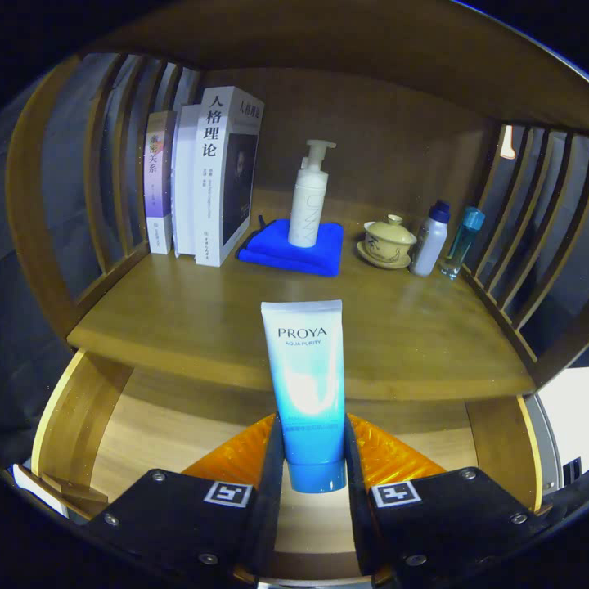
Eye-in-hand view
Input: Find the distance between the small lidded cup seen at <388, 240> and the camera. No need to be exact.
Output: 36 centimetres
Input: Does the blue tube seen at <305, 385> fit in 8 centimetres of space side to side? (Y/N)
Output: Y
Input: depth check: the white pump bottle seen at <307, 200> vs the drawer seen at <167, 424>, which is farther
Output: The white pump bottle
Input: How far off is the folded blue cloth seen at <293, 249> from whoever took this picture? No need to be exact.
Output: 36 centimetres
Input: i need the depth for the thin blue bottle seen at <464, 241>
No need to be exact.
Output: 38 centimetres
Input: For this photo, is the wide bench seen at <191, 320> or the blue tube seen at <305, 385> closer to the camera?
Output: The blue tube
